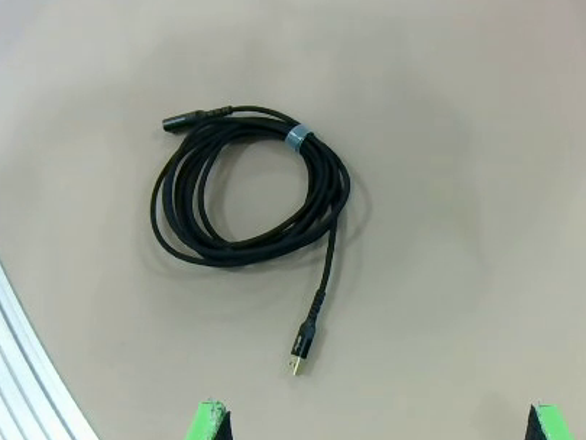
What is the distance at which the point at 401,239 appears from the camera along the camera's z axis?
0.355 metres

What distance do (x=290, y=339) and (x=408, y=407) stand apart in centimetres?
9.2

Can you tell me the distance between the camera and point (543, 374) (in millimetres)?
306

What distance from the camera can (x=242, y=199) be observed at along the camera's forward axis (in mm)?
389

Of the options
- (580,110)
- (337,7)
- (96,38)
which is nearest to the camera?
(580,110)

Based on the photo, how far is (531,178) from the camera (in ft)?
1.154

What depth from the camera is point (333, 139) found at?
39.1 cm

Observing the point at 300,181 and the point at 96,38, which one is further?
the point at 96,38

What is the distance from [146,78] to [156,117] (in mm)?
47

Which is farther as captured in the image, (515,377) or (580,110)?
(580,110)

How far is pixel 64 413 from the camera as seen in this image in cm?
51.2

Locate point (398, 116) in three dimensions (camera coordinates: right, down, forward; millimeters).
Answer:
(78, -80, 388)

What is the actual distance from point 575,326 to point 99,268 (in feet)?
1.164

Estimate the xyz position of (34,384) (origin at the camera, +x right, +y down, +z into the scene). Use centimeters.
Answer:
(-30.2, 17.7, 53.1)

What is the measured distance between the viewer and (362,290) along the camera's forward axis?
1.145 feet

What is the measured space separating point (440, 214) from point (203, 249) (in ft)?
0.551

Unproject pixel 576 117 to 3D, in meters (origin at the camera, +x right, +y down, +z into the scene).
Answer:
(0.217, -0.085, 0.362)

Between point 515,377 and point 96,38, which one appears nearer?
point 515,377

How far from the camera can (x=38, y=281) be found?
0.404 meters

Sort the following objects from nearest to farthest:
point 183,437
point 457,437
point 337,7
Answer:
point 457,437 → point 183,437 → point 337,7

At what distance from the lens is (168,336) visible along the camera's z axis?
1.198ft

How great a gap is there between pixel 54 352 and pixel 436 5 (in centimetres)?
42.7

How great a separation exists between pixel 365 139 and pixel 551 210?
14.7cm
